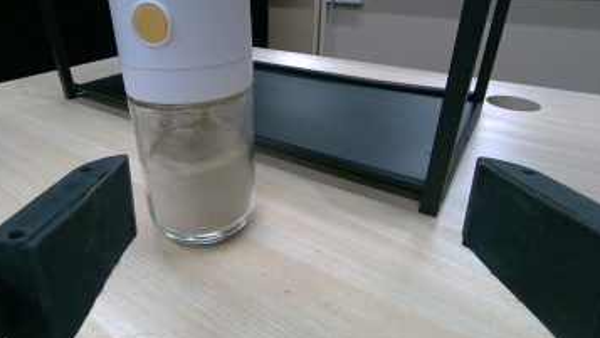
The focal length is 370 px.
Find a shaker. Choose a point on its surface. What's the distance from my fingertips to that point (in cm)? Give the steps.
Where the fingertips would meet: pixel (292, 166), depth ≈ 11.2 cm
Shaker: pixel (180, 17), depth ≈ 14.0 cm
Forward = object depth - fingertip depth = 14.0 - 11.2 = 2.8 cm
Right of the fingertips ≈ -4.1 cm
Down from the fingertips ≈ -5.5 cm
Distance = sqrt(forward^2 + right^2 + down^2) = sqrt(2.8^2 + (-4.1)^2 + (-5.5)^2) = 7.4 cm
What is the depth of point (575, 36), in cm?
110.2
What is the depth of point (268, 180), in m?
0.256
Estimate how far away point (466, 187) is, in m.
0.247
